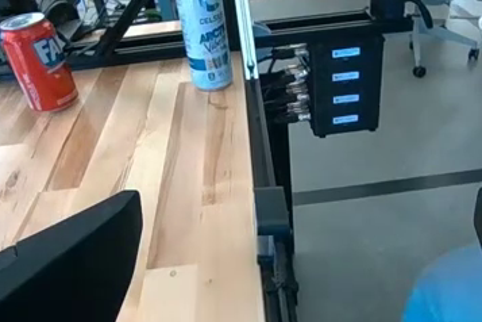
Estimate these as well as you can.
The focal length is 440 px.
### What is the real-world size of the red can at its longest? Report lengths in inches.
5.0 inches

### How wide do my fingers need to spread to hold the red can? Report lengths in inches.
2.6 inches

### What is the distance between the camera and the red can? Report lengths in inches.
21.5 inches

